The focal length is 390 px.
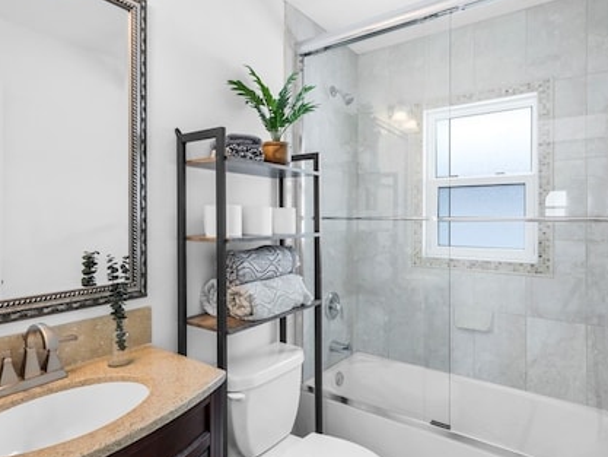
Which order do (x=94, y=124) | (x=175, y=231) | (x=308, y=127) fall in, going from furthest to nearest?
1. (x=308, y=127)
2. (x=175, y=231)
3. (x=94, y=124)

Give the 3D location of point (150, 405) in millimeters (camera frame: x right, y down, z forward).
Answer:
(-367, 422, 936)

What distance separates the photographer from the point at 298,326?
2.09 metres

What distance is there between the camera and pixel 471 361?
2.16m

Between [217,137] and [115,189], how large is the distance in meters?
0.38

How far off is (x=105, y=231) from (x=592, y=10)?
7.65ft

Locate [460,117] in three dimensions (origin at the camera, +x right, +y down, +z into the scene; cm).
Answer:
(83, -59, 210)

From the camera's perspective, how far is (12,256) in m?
1.07

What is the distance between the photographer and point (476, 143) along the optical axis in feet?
6.86

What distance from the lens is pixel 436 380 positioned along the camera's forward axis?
6.81 feet

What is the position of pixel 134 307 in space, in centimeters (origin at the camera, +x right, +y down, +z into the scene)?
(-59, 27, 135)

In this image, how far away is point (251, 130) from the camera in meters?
1.86

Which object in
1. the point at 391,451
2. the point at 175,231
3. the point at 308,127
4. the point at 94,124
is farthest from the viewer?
the point at 308,127

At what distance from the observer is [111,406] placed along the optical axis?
42.5 inches

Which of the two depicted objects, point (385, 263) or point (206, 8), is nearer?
point (206, 8)

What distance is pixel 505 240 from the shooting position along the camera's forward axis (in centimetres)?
208

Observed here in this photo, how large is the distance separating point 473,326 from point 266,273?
4.27 ft

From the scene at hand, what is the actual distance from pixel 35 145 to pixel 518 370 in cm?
235

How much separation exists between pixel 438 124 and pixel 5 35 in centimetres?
189

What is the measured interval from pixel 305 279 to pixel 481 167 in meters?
1.12

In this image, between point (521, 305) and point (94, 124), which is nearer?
point (94, 124)

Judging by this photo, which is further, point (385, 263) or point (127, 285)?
point (385, 263)

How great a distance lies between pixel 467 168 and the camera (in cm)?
211
